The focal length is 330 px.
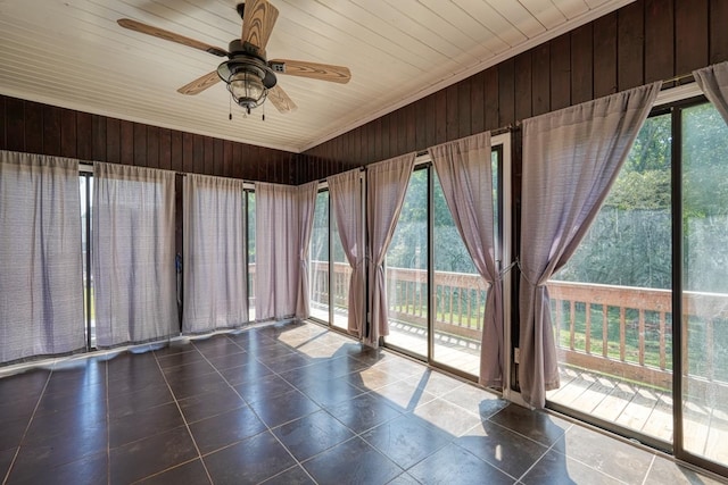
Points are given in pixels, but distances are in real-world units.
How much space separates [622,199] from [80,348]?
5354 mm

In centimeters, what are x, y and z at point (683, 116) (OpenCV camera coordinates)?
(189, -75, 193)

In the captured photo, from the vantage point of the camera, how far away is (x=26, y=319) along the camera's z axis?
133 inches

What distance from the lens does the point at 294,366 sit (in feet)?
11.2

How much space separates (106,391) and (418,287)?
3.11 meters

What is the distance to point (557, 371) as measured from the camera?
2.45m

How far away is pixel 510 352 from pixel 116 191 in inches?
178

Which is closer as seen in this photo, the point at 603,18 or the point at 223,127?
the point at 603,18

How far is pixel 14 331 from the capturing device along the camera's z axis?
332 centimetres

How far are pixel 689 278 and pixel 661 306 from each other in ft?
0.83

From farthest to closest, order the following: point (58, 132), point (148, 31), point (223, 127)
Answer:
1. point (223, 127)
2. point (58, 132)
3. point (148, 31)

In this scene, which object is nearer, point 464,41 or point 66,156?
point 464,41

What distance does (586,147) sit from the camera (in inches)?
86.0

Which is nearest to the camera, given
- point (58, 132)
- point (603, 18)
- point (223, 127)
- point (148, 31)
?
point (148, 31)

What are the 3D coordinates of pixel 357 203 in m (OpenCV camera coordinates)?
(-0.08, -0.49, 4.16)

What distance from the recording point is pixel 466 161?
2.87 m

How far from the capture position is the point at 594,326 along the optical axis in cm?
240

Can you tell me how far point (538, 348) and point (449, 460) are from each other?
1.03 metres

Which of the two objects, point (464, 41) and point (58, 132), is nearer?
point (464, 41)

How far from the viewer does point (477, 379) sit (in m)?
2.96

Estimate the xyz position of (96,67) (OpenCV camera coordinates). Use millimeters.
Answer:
(-2365, -1546, 2883)

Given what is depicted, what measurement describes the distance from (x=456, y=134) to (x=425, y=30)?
927 mm

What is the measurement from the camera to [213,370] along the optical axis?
3.35 meters
